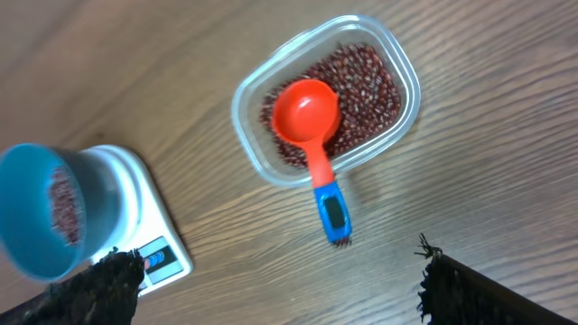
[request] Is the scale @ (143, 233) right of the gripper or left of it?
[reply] That's left.
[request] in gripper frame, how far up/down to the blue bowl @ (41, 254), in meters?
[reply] Shift 0.200 m down.
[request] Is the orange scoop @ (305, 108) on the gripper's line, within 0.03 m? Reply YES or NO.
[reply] YES
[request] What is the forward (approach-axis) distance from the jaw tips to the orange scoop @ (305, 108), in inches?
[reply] It's 8.6 in.
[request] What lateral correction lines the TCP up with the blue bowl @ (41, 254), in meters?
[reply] From here, 0.326 m to the left.
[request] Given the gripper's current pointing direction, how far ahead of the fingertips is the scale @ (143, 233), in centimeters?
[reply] Looks like 24.7 cm.
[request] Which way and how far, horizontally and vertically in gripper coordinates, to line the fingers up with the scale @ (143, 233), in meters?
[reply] The gripper should go 0.197 m to the left and 0.183 m down.
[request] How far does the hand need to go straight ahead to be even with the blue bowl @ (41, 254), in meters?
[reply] Approx. 0.224 m.
